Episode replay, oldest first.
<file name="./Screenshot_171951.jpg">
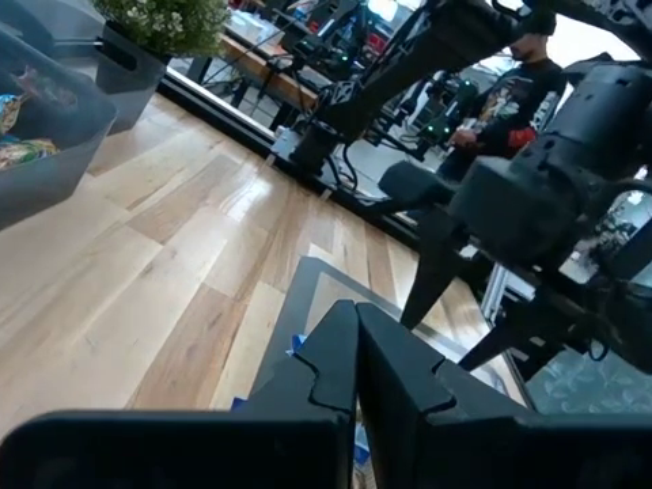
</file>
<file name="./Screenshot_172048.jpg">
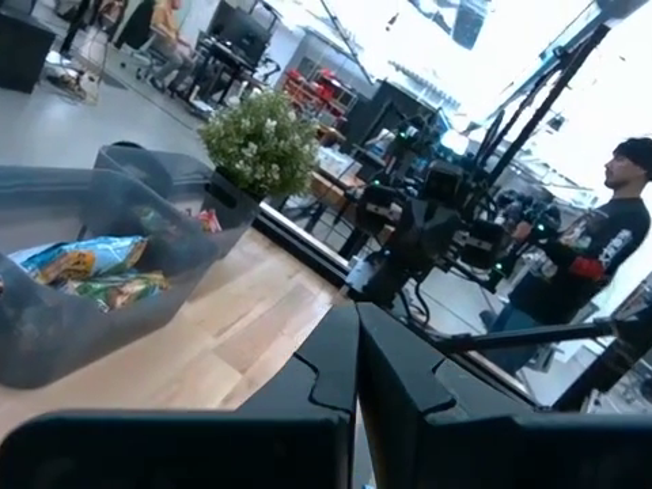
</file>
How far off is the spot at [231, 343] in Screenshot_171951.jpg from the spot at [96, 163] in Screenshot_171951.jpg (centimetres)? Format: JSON {"answer_cm": 25}
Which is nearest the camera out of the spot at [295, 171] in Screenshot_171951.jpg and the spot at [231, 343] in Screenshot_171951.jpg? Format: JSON {"answer": "spot at [231, 343] in Screenshot_171951.jpg"}
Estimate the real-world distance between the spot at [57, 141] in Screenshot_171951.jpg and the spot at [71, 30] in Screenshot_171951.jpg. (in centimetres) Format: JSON {"answer_cm": 26}
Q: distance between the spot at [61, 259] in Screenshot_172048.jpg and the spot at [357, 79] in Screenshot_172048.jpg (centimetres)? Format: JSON {"answer_cm": 460}
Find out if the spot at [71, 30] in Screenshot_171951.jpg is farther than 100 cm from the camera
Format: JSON {"answer": false}
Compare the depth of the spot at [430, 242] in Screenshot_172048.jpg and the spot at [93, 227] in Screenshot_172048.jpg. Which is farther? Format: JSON {"answer": "spot at [430, 242] in Screenshot_172048.jpg"}
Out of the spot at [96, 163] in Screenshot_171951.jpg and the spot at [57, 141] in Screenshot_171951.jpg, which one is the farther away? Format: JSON {"answer": "spot at [96, 163] in Screenshot_171951.jpg"}
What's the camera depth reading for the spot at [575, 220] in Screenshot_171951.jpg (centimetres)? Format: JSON {"answer_cm": 23}
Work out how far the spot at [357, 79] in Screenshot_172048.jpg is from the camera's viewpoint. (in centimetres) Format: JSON {"answer_cm": 454}
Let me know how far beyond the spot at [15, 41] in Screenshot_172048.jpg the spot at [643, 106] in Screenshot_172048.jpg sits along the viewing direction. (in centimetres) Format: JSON {"answer_cm": 83}
